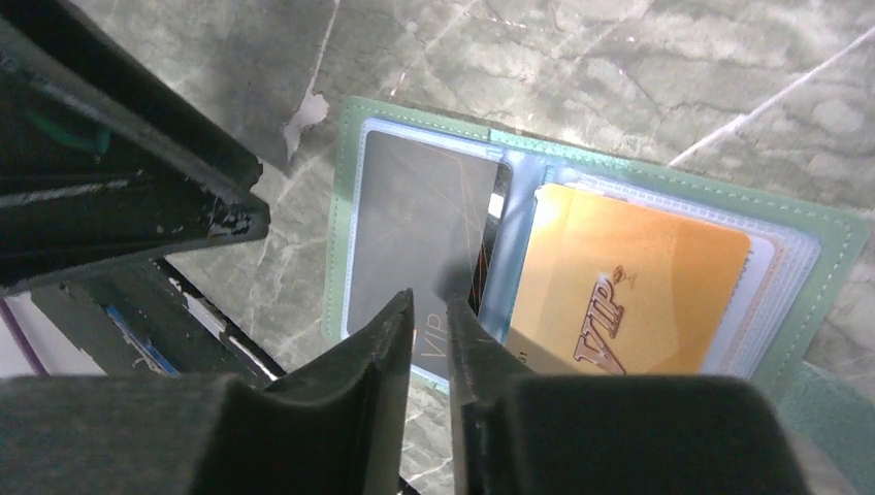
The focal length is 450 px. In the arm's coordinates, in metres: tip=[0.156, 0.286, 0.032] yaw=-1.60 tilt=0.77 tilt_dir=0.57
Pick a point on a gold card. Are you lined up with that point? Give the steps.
Gold card: at (633, 267)
Where the gripper would land if lowered vertically: (457, 283)
Error right in the image ≈ 0.060 m
Error up in the image ≈ 0.015 m
Image right, in the arm's axes = (cos(yaw), sin(yaw)) = (cos(-1.60), sin(-1.60)) = (-0.029, -1.000)
Image up, in the arm's axes = (-sin(yaw), cos(yaw)) = (1.000, -0.029)
Move = error right × image right + error up × image up = 0.060 × (-0.029, -1.000) + 0.015 × (1.000, -0.029) = (0.013, -0.060) m
Target = tip + move = (0.156, 0.286) + (0.013, -0.060) = (0.169, 0.226) m
Distance to move = √(0.013² + (-0.060)²) = 0.061 m
Lined up (within 0.02 m)? 0.061 ≥ 0.02, so no
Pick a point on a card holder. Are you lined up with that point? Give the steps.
Card holder: at (806, 237)
Where the gripper would land if lowered vertically: (457, 283)
Error right in the image ≈ 0.101 m
Error up in the image ≈ 0.028 m
Image right, in the arm's axes = (cos(yaw), sin(yaw)) = (cos(-1.60), sin(-1.60)) = (-0.029, -1.000)
Image up, in the arm's axes = (-sin(yaw), cos(yaw)) = (1.000, -0.029)
Move = error right × image right + error up × image up = 0.101 × (-0.029, -1.000) + 0.028 × (1.000, -0.029) = (0.025, -0.102) m
Target = tip + move = (0.156, 0.286) + (0.025, -0.102) = (0.181, 0.184) m
Distance to move = √(0.025² + (-0.102)²) = 0.105 m
Lined up (within 0.02 m)? 0.105 ≥ 0.02, so no
